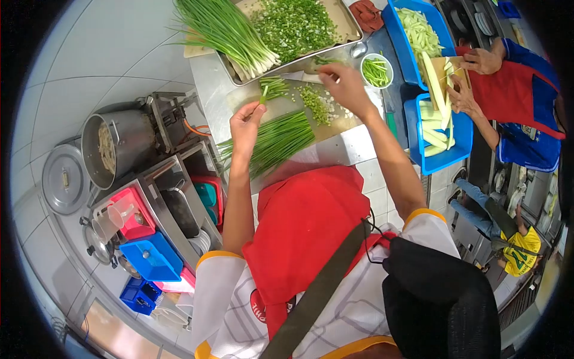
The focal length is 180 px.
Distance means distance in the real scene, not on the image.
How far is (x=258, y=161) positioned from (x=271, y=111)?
0.14 m

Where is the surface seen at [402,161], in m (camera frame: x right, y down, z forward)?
(0.218, -0.038, 0.318)

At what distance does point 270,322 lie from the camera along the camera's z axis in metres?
0.16

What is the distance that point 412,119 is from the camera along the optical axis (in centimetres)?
42.9

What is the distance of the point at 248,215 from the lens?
400 millimetres

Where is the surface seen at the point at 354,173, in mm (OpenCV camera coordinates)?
(193, -20, 558)

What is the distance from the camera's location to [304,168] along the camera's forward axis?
52.3 centimetres

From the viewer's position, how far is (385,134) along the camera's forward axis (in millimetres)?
314

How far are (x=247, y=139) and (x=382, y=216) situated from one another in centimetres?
152.6

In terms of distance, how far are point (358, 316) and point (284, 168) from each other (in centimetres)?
42.5

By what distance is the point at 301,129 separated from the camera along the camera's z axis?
1.506ft

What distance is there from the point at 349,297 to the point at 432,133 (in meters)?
0.59

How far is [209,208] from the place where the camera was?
110.5 centimetres

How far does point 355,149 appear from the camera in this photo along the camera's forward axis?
1.673 feet

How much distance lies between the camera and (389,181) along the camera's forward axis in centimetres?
35.7

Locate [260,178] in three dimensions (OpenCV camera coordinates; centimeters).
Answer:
(-9.4, -0.4, 52.9)

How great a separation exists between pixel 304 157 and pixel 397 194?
0.27 metres
